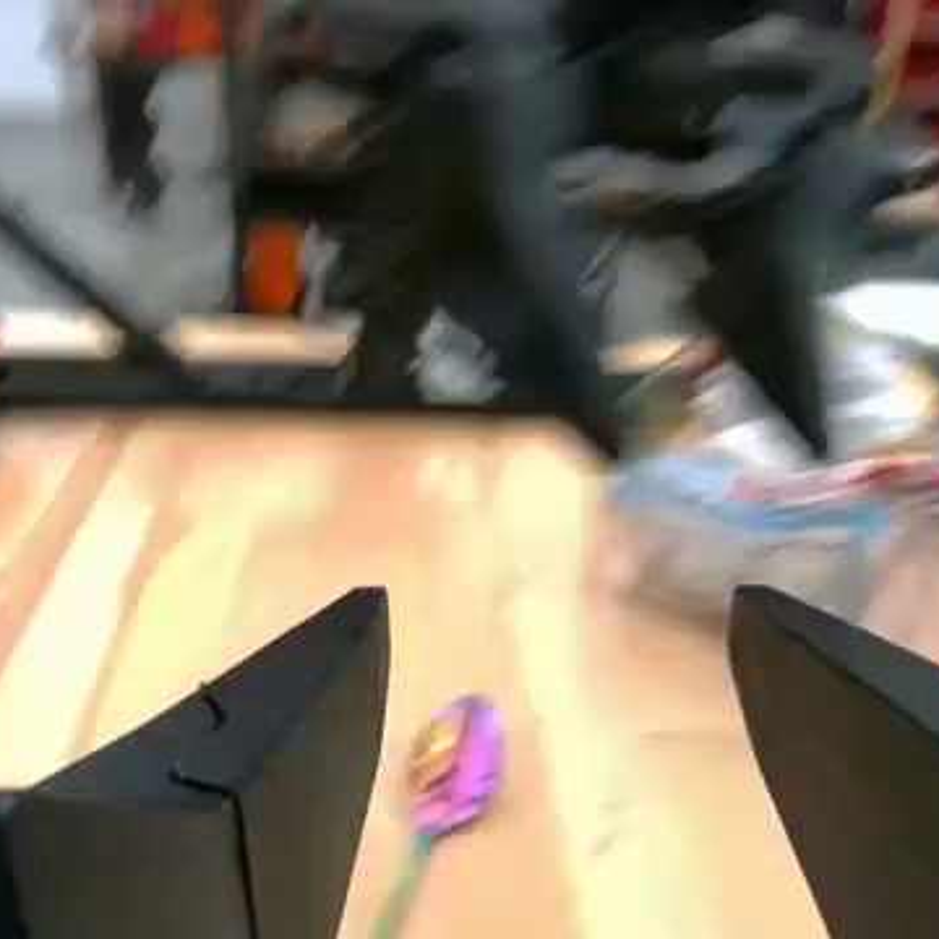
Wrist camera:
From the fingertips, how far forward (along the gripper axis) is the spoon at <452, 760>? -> approx. 7 inches
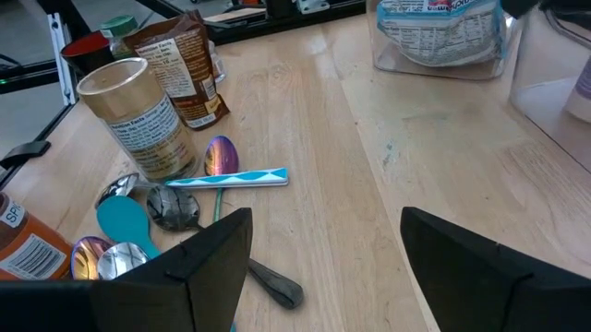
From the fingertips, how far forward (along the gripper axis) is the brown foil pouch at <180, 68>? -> approx. 9 inches
